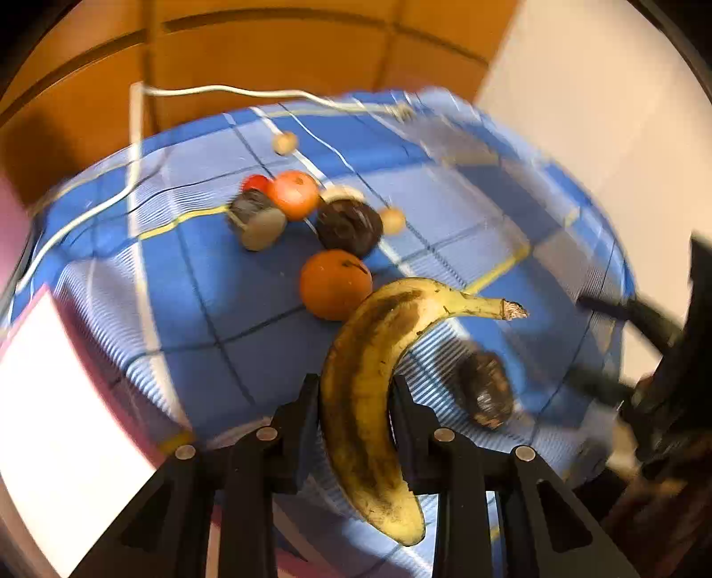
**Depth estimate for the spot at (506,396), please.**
Around 12.9 centimeters.

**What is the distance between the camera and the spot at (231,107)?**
Around 27.8 centimeters.

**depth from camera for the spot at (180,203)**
Around 17.5 centimeters.

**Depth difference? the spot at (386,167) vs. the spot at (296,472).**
Around 19.5 centimeters.

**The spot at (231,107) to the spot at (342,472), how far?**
Around 42.8 centimeters.

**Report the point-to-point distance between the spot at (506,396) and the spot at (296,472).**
Around 11.9 centimeters.

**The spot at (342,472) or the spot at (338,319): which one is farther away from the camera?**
The spot at (338,319).

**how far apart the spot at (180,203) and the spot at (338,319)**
Around 16.1 centimeters.

